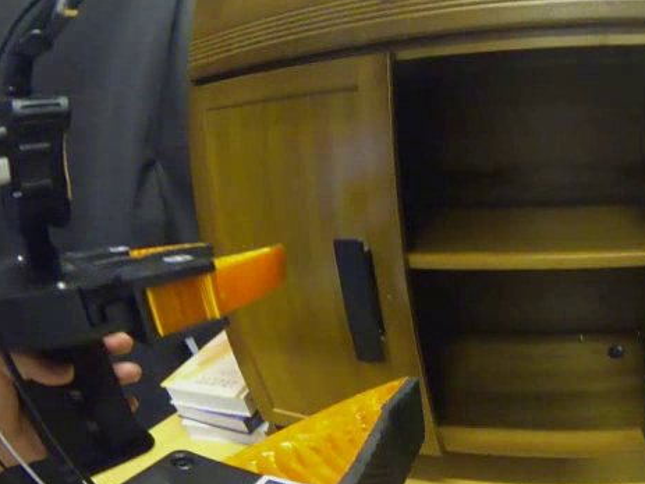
**Do you have the dark vertical handle in sight? Answer in JSON.**
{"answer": true}

**Let me know the depth of the spot at pixel 520,39. Measure in centimeters. A rough figure will do. Answer in JSON.**
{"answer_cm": 28}

**The spot at pixel 354,56: more than 20 cm from the lens or not? Answer in JSON.**
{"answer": true}

